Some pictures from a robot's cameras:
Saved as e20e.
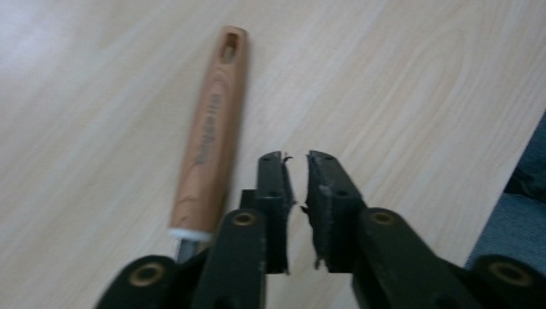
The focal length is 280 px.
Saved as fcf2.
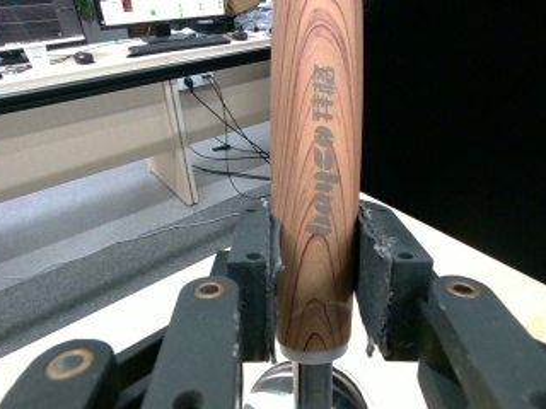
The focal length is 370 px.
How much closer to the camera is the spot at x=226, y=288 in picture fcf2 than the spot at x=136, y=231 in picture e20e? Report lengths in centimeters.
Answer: 8 cm
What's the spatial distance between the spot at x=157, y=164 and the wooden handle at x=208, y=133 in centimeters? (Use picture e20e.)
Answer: 4 cm
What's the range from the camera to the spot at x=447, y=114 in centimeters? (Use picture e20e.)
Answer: 16 cm
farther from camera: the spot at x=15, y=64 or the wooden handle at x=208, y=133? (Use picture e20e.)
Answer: The spot at x=15, y=64
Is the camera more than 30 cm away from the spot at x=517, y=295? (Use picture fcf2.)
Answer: Yes
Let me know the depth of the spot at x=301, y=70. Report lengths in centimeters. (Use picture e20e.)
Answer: 17 cm
